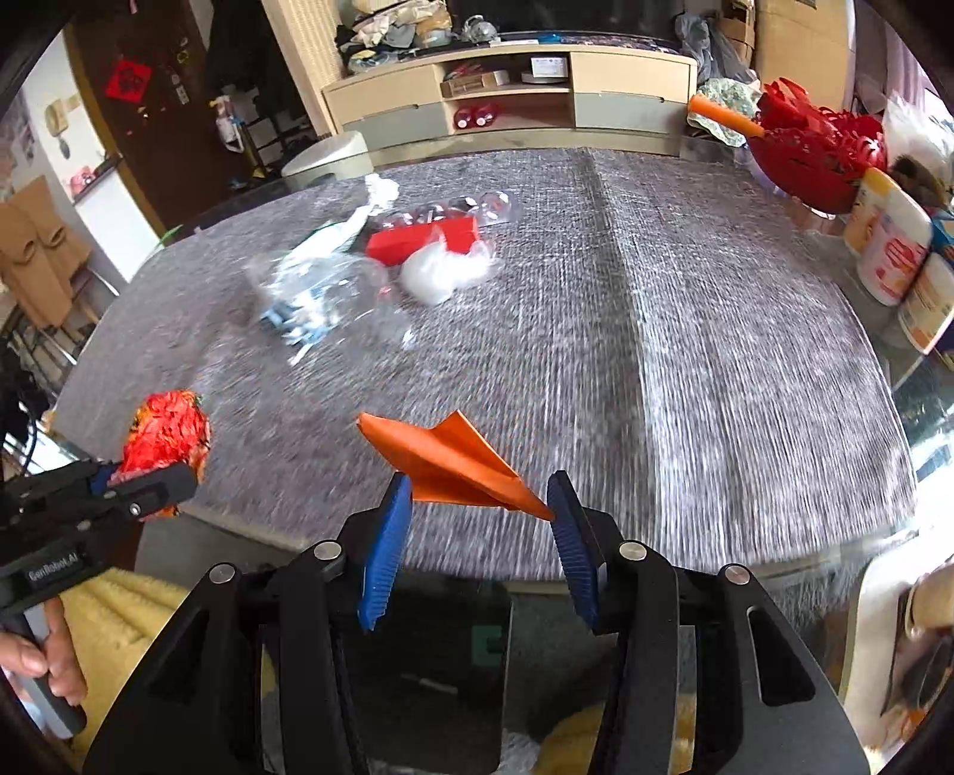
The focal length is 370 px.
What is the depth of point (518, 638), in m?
0.389
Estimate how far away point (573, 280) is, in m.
0.213
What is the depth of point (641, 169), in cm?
29.1
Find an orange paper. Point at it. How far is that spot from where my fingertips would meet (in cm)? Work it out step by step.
Where the fingertips would meet: at (479, 493), depth ≈ 12.9 cm
Orange paper: at (448, 461), depth ≈ 12.4 cm
Forward = object depth − fingertip depth = 12.4 − 12.9 = -0.5 cm
Right of the fingertips ≈ -1.1 cm
Down from the fingertips ≈ -1.3 cm
Total distance = √(forward² + right² + down²) = √((-0.5)² + (-1.1)² + (-1.3)²) = 1.8 cm
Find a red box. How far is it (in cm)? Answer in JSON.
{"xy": [392, 246], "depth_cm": 24.0}
